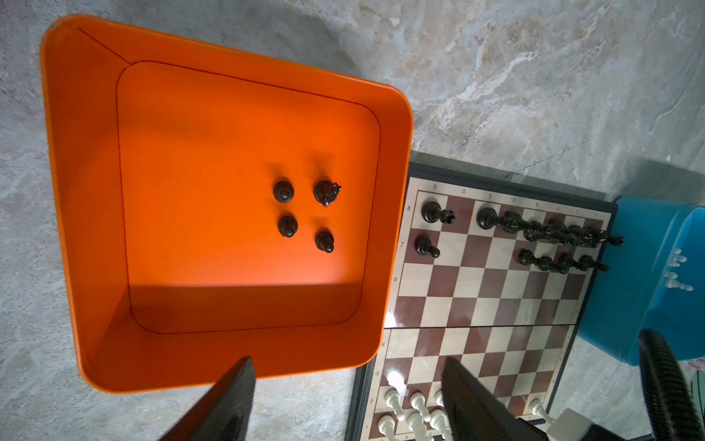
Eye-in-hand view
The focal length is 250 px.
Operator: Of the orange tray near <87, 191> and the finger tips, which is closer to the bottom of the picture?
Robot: the finger tips
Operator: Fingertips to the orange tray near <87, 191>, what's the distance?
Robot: about 6 in
